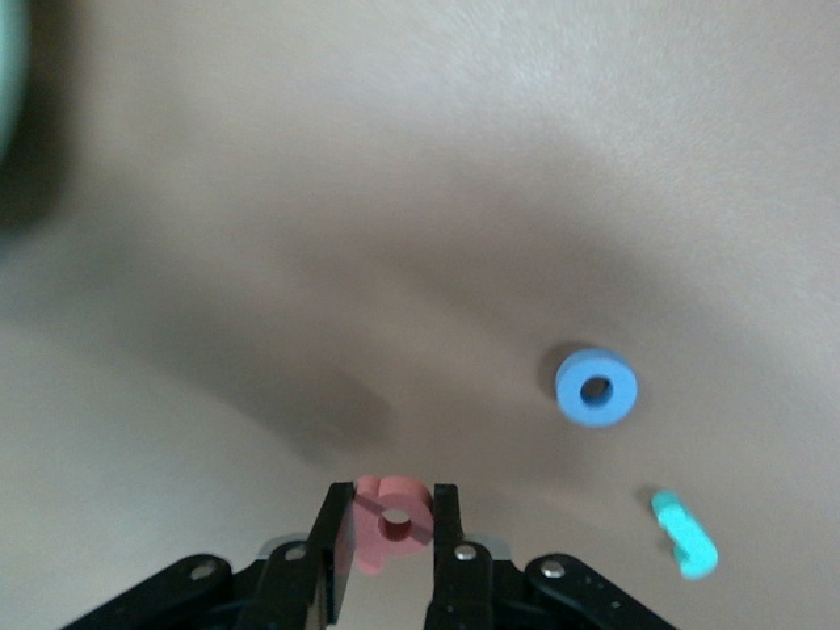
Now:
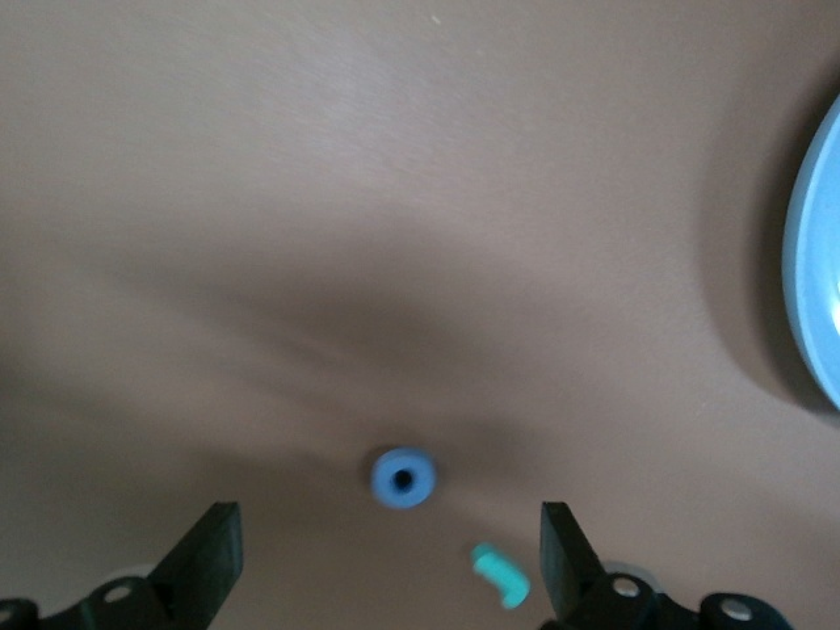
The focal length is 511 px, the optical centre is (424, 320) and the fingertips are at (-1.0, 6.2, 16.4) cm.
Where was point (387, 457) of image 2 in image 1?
[575, 360]
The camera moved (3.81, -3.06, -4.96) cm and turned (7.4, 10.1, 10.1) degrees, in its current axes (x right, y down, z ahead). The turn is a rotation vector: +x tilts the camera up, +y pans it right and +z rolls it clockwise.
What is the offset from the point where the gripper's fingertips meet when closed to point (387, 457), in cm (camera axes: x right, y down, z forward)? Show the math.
Same point in image 1: (575, 360)
Lens distortion: small
Corrected for the turn = (575, 360) rotated by (-7.4, -10.1, -10.1) degrees = (493, 406)
Parallax in x = 493 − 387 = 106 px
Pixels from centre = 493 − 424 = 69 px
Depth = (focal length × move right − pixels from centre × move ahead) ÷ parallax = (511 × 3.81 − 69 × (-4.96)) ÷ 106 = (1946.91 − (-342.24)) ÷ 106 = 2289.15 ÷ 106 = 21.6 cm
Right of the camera = (x − centre x) × depth ÷ focal length = (387 − 424) × 21.6 ÷ 511 = -1.6 cm
Down from the camera = (y − centre y) × depth ÷ focal length = (457 − 320) × 21.6 ÷ 511 = 5.8 cm
Offset = (right, down, depth) − fingertips = (-1.6, 5.8, 21.6) − (-1.0, 6.2, 16.4) = (-0.6, -0.4, 5.2) cm
Between the fingers? no
